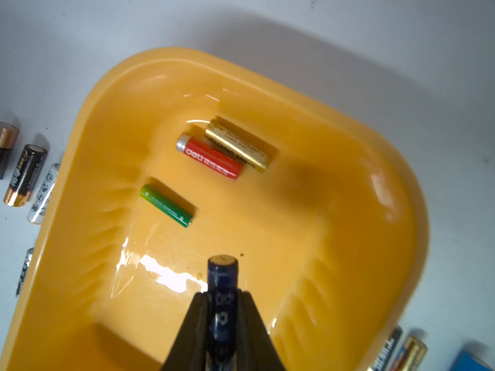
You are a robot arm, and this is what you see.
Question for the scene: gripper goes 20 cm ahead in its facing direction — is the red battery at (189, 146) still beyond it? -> no
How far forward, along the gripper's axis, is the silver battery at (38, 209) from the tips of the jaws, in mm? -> 81 mm
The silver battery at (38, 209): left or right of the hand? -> left
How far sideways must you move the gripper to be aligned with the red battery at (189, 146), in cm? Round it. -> left: 2 cm
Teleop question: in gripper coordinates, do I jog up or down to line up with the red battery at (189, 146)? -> up
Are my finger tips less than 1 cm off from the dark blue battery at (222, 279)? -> no
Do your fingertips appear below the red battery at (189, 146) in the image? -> yes
